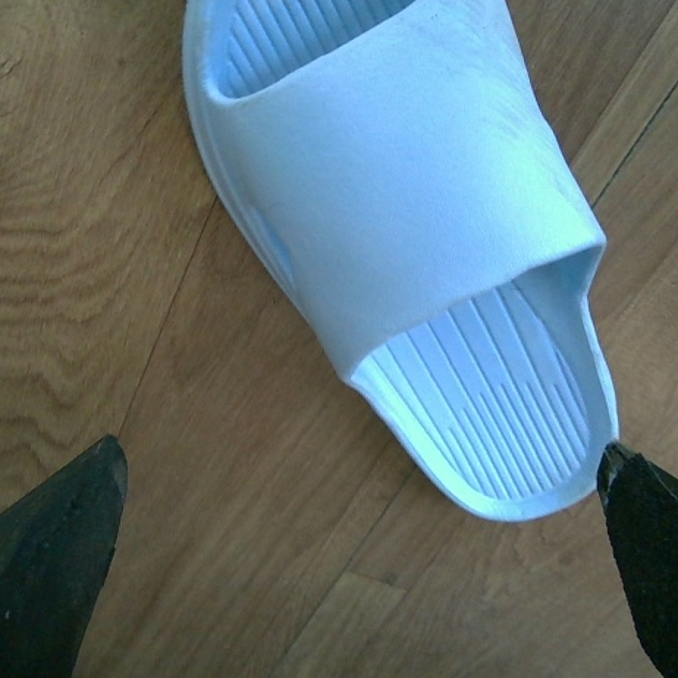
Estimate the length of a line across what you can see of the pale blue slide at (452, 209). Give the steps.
True size: about 9.1 cm
Opposite edges: (278, 284), (565, 162)
Size in the image = sqrt((565 - 278)^2 + (284 - 162)^2) = 312 px
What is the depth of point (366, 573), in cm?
28.6
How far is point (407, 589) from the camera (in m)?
0.29
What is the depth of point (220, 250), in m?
0.21
